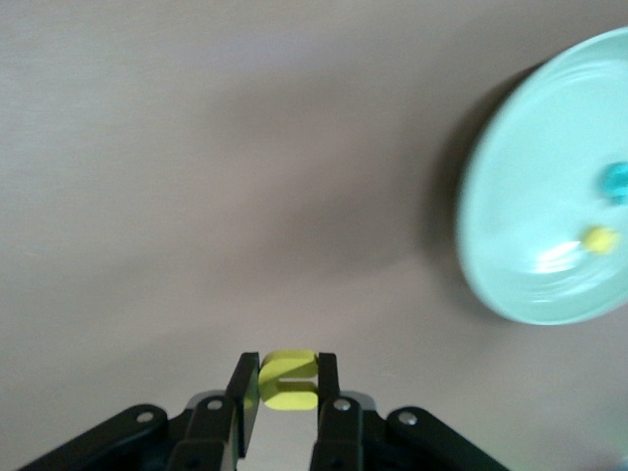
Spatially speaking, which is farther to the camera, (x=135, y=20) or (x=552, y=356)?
(x=552, y=356)

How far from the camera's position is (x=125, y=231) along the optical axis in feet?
0.73

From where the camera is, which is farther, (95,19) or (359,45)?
(359,45)

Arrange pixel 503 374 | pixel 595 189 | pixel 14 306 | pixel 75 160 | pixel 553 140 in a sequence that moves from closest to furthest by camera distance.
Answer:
pixel 75 160 → pixel 14 306 → pixel 553 140 → pixel 595 189 → pixel 503 374

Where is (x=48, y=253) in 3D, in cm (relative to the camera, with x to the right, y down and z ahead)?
(-15.3, 1.1, 21.9)

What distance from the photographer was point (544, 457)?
39.1cm

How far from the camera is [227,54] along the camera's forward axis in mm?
201

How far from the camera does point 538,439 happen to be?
378mm

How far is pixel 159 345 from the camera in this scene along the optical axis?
255 mm

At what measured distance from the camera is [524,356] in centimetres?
33.1

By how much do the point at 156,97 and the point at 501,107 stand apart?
0.677 ft

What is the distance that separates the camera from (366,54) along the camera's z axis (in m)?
0.21

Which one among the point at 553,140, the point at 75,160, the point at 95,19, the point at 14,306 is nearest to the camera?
the point at 95,19

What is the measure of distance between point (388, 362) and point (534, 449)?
0.713 feet

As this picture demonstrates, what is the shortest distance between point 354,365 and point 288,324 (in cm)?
6.7

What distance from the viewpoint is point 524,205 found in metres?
0.27

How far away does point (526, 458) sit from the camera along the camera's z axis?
1.265 feet

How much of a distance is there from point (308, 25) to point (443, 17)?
78 millimetres

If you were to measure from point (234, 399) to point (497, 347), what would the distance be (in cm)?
27.0

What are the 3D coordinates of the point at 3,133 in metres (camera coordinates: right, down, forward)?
(-0.158, -0.052, 0.194)

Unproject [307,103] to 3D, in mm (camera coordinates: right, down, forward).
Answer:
(-4, -75, 219)

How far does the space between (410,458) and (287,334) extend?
17.8 centimetres

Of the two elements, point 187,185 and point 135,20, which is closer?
point 135,20
